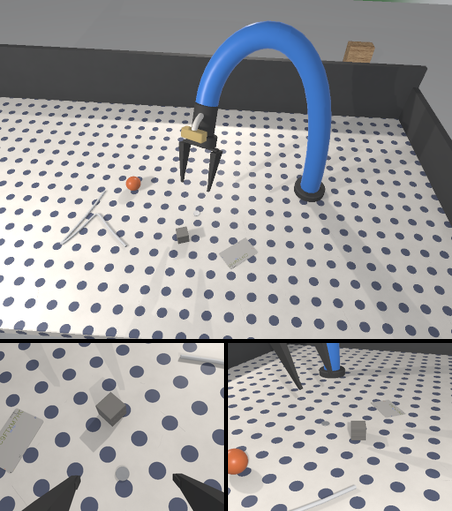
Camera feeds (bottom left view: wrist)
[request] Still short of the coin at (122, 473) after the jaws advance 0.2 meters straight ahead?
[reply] No.
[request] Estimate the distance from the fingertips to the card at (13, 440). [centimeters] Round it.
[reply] Roughly 20 centimeters.
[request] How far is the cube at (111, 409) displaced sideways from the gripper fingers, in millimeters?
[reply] Left: 13 millimeters.
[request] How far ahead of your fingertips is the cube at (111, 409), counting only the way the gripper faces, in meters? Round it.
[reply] Roughly 0.10 meters.
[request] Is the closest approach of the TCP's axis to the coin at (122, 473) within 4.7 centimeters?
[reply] Yes.
